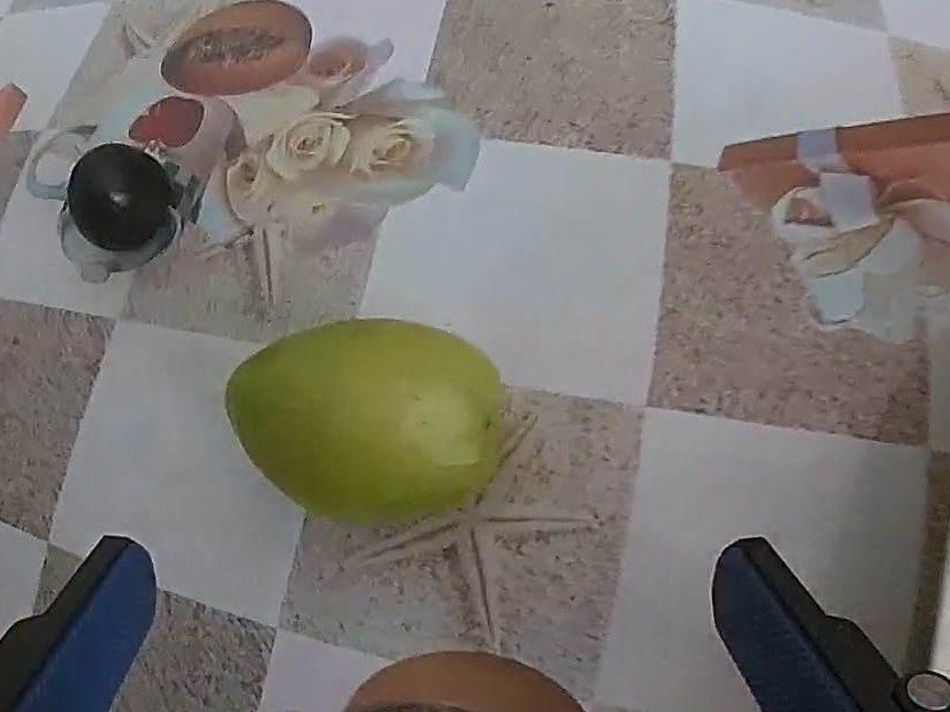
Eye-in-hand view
the green fruit at pixel (372, 421) how wide
Measure in cm. Round it.
=> ~4 centimeters
How long is it, the green fruit at pixel (372, 421)? Measure in cm. Round it.
=> ~5 centimeters
What distance separates the green fruit at pixel (372, 421) from the camera? Measure in cm. Round it.
=> ~11 centimeters
